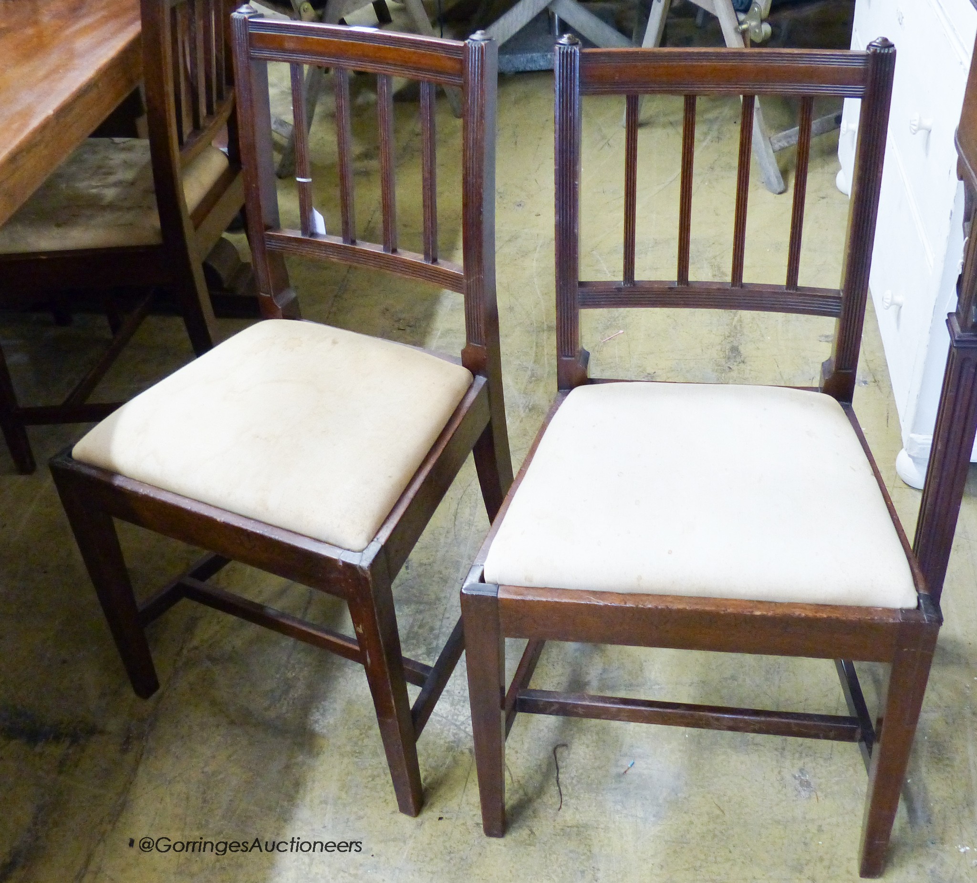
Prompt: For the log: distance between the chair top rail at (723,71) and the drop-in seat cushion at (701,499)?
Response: 1.7 feet

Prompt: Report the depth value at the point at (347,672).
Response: 7.4 feet

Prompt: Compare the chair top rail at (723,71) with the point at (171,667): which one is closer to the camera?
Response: The chair top rail at (723,71)

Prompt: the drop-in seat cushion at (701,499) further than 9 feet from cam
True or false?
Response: False

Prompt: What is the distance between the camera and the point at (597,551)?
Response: 5.6 feet

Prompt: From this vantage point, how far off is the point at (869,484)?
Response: 5.9 feet

